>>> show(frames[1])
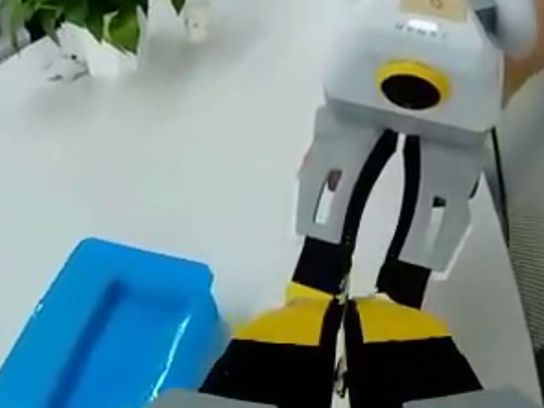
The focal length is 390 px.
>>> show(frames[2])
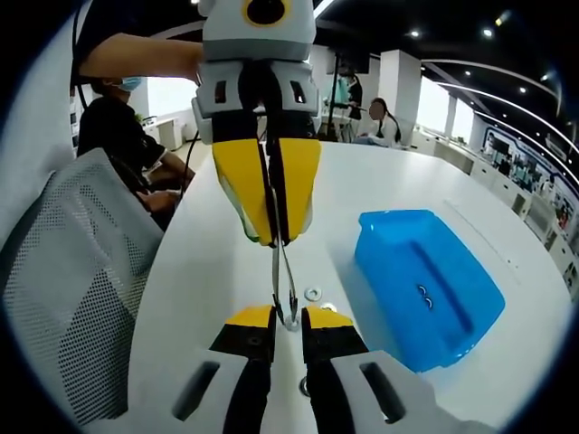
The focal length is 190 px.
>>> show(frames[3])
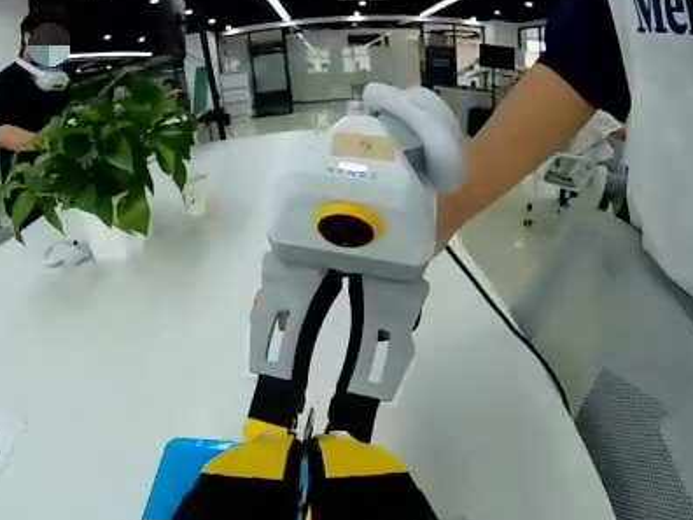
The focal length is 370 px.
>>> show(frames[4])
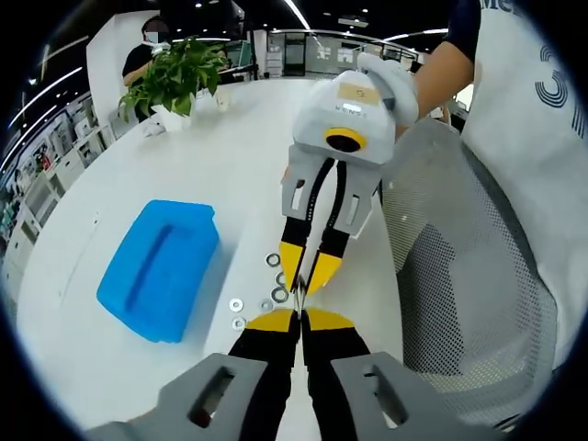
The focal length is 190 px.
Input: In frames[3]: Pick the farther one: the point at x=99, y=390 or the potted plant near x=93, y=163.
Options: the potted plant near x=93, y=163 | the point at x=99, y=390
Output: the potted plant near x=93, y=163
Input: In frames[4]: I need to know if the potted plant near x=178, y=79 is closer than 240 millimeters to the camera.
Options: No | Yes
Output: No
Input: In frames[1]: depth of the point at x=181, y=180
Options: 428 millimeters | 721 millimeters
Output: 428 millimeters
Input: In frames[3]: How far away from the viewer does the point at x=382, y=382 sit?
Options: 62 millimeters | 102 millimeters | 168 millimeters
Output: 168 millimeters
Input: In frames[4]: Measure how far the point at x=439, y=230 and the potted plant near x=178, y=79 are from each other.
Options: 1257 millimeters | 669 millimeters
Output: 669 millimeters
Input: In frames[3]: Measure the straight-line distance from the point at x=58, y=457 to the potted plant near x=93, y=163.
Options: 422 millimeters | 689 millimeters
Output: 422 millimeters
